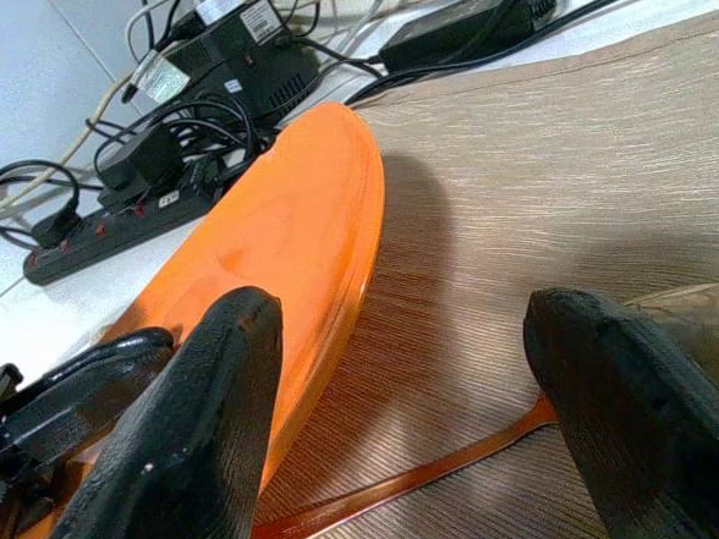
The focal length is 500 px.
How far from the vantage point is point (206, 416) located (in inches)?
2.43

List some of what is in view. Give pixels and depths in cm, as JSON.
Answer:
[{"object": "thin orange-brown handle", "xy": [407, 482], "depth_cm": 14.2}]

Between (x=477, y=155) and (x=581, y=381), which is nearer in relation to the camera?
(x=581, y=381)

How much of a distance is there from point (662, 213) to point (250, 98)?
46.9cm

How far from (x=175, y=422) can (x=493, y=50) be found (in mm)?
383

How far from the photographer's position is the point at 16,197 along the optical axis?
2.038 ft

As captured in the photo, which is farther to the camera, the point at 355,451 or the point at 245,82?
the point at 245,82

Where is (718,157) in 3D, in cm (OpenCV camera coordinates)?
(12.8, -4.0, 17.1)

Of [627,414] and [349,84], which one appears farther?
[349,84]

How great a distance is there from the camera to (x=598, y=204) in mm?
187

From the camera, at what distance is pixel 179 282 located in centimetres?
29.6

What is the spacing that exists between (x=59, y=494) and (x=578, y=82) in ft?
1.078

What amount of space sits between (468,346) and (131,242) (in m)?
0.433

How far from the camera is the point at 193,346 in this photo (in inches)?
2.91

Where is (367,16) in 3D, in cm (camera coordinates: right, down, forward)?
(0.7, -26.5, 50.7)

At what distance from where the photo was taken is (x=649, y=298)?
0.143 m

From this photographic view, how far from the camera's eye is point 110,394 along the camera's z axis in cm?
21.2

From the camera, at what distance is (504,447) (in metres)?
0.134
